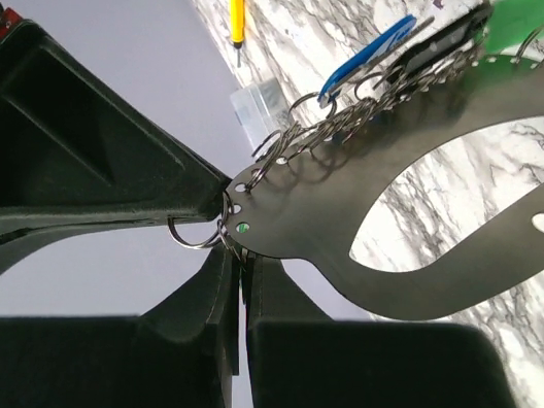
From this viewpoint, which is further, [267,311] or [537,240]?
[537,240]

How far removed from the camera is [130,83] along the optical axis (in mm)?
744

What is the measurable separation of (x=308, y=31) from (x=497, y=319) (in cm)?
34.2

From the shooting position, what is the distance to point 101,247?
0.67m

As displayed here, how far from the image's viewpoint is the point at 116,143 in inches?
5.19

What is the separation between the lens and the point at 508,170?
276mm

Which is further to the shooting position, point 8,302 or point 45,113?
point 8,302

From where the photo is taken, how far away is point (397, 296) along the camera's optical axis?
13.6 centimetres

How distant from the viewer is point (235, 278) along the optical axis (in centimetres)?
10.7

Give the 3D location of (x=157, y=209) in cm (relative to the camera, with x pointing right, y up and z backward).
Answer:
(-3.7, -0.2, -12.8)

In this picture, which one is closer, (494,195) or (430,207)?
(494,195)

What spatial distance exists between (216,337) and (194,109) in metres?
0.72

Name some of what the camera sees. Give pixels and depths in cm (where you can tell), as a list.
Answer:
- keyring (305, 228)
- keys (522, 17): 18.5 cm

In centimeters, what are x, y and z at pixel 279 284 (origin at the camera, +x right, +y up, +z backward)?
(0.2, -1.9, -9.7)

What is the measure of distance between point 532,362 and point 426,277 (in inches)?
11.73

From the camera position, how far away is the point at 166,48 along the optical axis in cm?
77.2

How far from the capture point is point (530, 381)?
0.37 m
